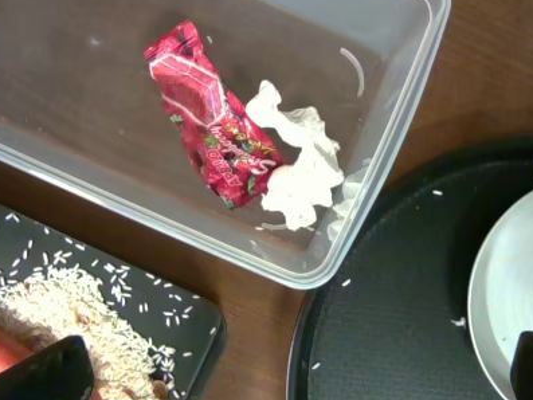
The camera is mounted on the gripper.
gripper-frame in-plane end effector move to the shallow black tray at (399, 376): right 6.9 centimeters, down 18.1 centimeters
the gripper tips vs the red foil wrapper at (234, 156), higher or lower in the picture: lower
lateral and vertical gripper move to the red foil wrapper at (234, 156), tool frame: left 5.1 centimeters, down 3.5 centimeters
